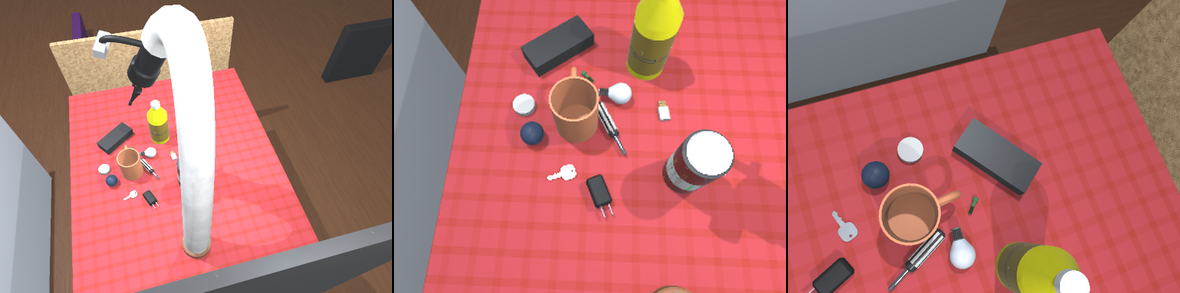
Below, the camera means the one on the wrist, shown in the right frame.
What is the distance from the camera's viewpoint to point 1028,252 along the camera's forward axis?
1.284 feet

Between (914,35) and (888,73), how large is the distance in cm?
21.9

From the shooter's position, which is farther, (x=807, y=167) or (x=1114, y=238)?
(x=1114, y=238)

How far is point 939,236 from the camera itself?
47.0cm

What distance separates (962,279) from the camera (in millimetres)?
478

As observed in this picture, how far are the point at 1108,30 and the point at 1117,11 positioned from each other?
10.6 cm

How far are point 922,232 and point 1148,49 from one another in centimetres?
55.2

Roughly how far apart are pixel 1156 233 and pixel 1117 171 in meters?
0.116

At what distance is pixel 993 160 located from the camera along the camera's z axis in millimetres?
499

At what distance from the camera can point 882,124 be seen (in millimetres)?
510

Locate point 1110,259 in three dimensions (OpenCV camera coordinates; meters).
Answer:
(0.195, 0.175, 0.528)

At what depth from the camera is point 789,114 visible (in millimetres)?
487

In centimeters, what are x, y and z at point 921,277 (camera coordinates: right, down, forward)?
(-8.9, 18.6, 46.9)

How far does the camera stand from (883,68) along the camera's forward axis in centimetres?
108.1

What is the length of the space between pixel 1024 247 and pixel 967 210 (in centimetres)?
11.6

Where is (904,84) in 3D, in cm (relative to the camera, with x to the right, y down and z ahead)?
(-12.9, -10.1, 53.3)

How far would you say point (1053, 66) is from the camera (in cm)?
59.3

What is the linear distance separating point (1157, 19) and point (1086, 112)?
0.755 ft

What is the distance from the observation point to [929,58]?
3.727ft
